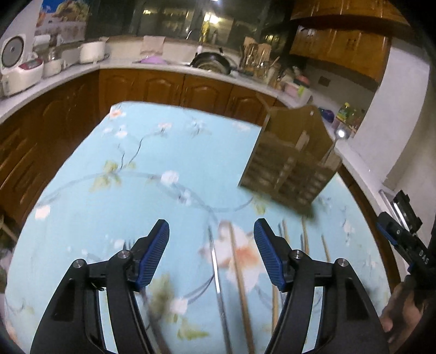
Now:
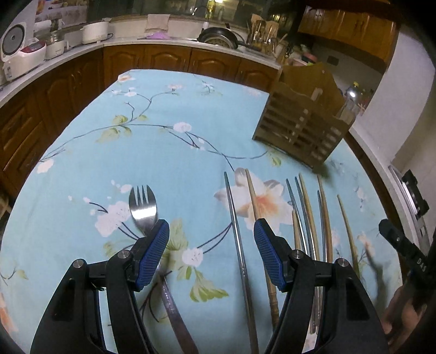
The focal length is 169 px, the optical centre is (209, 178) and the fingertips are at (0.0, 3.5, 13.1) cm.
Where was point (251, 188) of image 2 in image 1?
[234, 242]
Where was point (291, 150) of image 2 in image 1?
[276, 195]
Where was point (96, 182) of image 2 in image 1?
[91, 235]
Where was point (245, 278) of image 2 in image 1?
[225, 320]
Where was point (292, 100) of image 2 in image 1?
[277, 150]
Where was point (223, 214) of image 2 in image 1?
[205, 269]
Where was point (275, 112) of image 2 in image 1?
[260, 162]
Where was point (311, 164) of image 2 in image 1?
[296, 207]
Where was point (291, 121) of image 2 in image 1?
[276, 169]
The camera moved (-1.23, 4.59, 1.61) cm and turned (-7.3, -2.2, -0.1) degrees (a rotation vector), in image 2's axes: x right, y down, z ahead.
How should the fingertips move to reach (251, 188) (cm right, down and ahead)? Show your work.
Match in image 1: (234, 242)
Lens distortion: too large to triangulate
Estimated depth ≈ 21.3 cm
Right of the camera ≈ 5.5 cm
Down from the camera ≈ 1.3 cm
Offset = (right, down, depth) − fingertips = (5.5, 1.3, 21.3) − (0.0, 3.5, 13.1) = (5.5, -2.2, 8.2) cm
Would the fingertips close on that exact spot? no
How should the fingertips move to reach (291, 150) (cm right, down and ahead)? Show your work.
Match in image 1: (276, 195)
Lens distortion: too large to triangulate
Estimated depth ≈ 27.2 cm
Right of the camera ≈ 14.5 cm
Down from the camera ≈ -5.1 cm
Offset = (right, down, depth) − fingertips = (14.5, -5.1, 27.2) − (0.0, 3.5, 13.1) = (14.5, -8.6, 14.1) cm
Would the fingertips close on that exact spot? no
